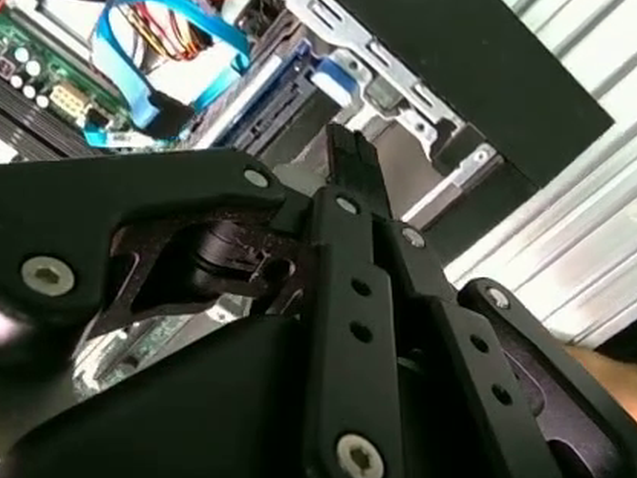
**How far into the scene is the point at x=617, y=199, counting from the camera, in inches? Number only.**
16.9

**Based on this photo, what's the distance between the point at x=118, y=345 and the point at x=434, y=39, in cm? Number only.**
35.8

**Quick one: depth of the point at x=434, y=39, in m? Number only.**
0.198

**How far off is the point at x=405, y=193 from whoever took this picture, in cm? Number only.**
30.4

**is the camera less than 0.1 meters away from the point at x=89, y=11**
No.

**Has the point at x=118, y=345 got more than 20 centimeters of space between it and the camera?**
Yes.

